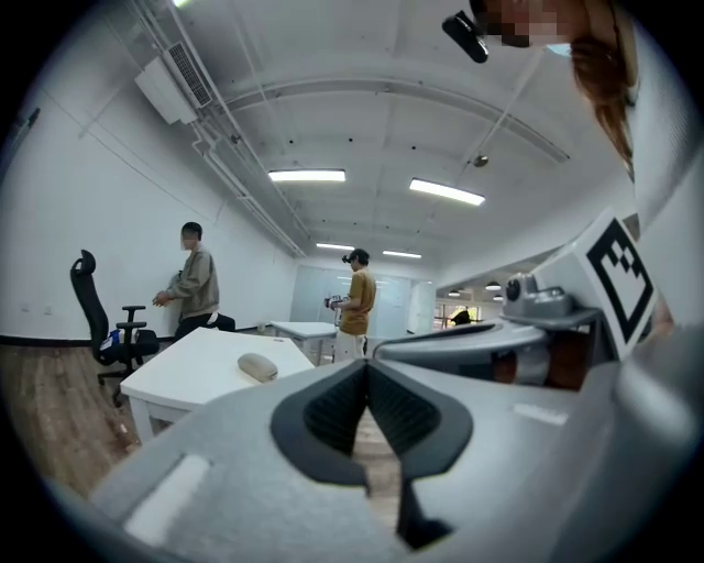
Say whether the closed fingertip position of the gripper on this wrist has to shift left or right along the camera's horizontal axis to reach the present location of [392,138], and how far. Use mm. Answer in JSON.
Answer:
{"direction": "right", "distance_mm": 499}

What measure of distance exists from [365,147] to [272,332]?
4481 millimetres

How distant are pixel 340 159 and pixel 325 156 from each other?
291 millimetres

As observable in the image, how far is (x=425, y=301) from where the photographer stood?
569.6 cm

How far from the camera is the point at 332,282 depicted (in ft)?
18.82

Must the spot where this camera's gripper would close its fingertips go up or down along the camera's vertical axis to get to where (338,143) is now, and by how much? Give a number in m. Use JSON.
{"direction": "up", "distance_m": 2.311}

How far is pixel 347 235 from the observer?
581.3cm

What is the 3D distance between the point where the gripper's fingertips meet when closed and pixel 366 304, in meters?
1.43

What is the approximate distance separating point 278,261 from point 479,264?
19.061 feet

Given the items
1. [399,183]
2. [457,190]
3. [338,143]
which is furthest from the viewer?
[399,183]

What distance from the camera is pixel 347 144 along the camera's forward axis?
2.33 meters

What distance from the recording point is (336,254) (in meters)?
5.93

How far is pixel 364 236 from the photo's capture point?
5698 millimetres

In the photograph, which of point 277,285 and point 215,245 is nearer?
point 215,245

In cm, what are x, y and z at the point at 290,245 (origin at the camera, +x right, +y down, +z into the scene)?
(-214.2, -103.4, 492.5)

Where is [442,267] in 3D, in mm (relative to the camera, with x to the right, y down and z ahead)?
(3021, -397, 5653)

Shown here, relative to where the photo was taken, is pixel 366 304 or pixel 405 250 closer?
pixel 366 304

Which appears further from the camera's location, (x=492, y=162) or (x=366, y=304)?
(x=492, y=162)

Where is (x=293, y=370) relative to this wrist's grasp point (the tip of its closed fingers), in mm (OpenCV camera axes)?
(-262, 298, 454)

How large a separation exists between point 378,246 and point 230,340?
18.564 feet

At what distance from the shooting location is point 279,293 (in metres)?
5.04

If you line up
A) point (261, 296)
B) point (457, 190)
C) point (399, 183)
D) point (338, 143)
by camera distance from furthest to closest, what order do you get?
point (261, 296) > point (399, 183) > point (338, 143) > point (457, 190)

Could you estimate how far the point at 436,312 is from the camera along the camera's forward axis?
19.358 ft

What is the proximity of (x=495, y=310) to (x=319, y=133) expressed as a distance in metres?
8.34

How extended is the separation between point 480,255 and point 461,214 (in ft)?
3.94

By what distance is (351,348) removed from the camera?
4.746 feet

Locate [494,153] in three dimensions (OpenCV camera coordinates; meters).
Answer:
(2.139, -1.992, 1.805)
